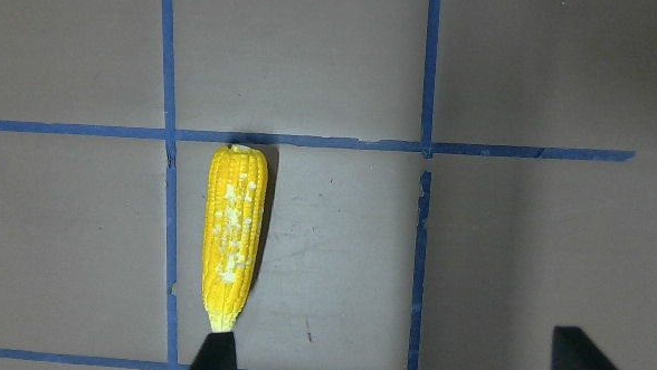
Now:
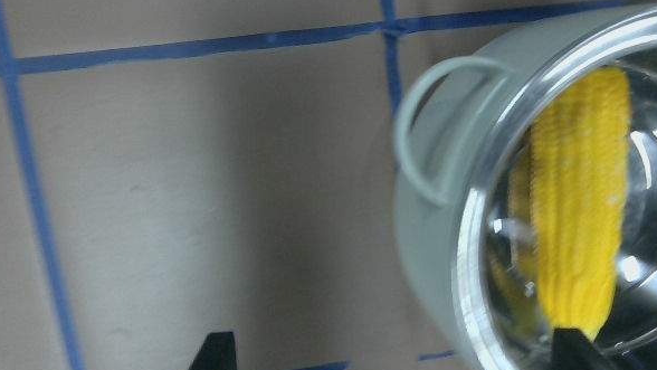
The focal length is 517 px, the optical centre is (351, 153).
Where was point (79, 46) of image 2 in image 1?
out of view
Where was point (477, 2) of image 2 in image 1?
out of view
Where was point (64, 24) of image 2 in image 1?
out of view
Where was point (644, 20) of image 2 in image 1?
out of view
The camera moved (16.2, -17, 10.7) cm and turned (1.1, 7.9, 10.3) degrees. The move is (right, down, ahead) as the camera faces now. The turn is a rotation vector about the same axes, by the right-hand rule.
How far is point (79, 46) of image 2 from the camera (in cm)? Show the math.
Same point in image 1: out of view, so can't triangulate
Estimated depth ≈ 33.6 cm
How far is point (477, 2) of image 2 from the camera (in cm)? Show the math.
Same point in image 1: out of view, so can't triangulate
Estimated depth ≈ 35.8 cm
